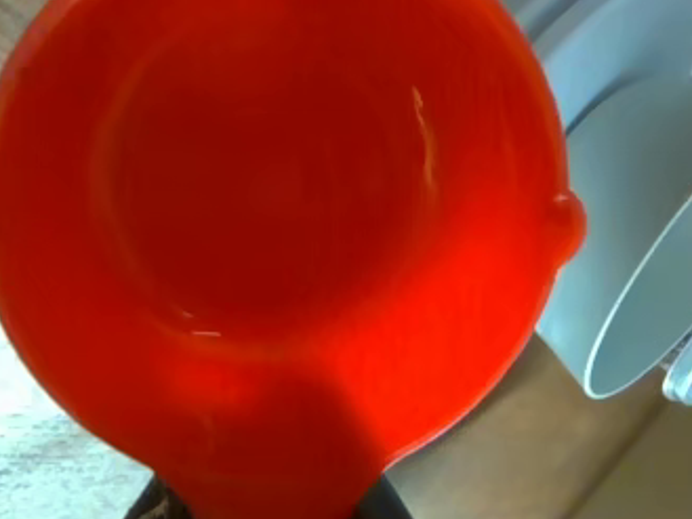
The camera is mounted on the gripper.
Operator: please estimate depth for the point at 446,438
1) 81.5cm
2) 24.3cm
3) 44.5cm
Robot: 3
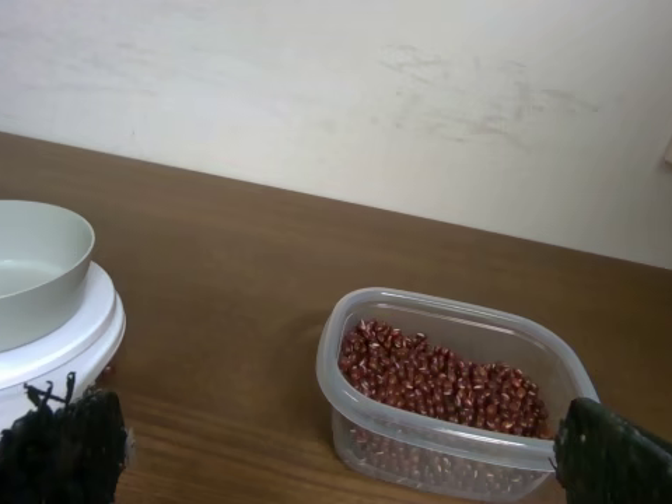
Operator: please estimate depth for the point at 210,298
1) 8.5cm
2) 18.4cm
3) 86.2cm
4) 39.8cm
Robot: 4
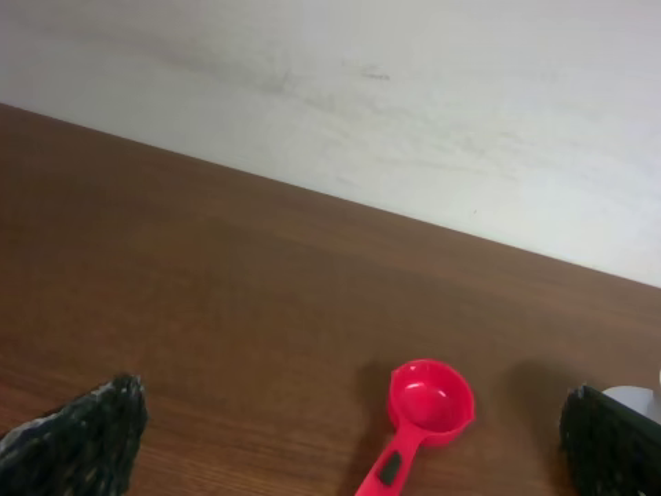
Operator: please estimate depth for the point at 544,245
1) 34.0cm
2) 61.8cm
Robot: 2
